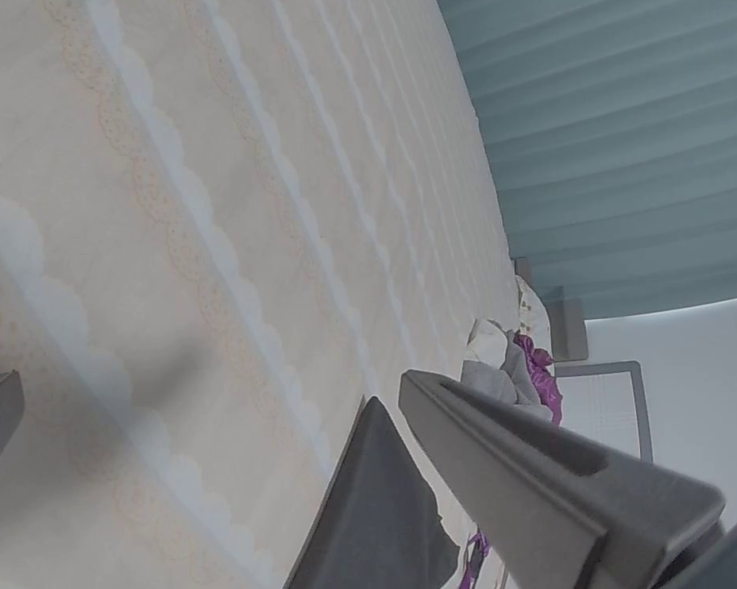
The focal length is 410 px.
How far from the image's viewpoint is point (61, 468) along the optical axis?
105 mm

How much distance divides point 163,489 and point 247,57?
0.216 meters

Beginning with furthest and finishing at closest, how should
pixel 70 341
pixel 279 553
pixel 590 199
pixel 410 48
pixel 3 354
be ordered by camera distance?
pixel 590 199
pixel 410 48
pixel 279 553
pixel 70 341
pixel 3 354

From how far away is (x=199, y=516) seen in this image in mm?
161

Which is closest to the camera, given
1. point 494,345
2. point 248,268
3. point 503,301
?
point 248,268

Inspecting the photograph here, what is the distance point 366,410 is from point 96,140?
0.826ft

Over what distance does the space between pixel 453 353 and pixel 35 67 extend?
1.766ft

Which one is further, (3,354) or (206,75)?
(206,75)

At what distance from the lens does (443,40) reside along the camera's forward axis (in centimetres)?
93.4

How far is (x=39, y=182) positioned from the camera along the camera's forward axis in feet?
0.310

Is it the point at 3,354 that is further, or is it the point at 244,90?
the point at 244,90

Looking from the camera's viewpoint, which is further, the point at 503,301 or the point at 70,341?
the point at 503,301

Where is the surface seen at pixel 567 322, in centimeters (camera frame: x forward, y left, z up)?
(185.5, -86.4, -14.8)

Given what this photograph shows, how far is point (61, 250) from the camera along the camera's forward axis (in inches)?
4.08

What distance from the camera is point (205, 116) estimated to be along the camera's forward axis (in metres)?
0.165

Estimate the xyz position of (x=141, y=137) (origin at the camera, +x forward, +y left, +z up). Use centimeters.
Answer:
(13.2, 8.4, 5.8)

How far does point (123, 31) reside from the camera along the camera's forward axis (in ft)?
0.393

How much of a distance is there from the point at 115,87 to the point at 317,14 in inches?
8.94

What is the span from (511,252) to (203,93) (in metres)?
1.829

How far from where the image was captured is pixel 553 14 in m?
1.224

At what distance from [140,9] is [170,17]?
1.9cm

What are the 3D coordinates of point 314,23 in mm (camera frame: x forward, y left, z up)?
(276, 30, 207)

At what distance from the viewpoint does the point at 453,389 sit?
0.320ft
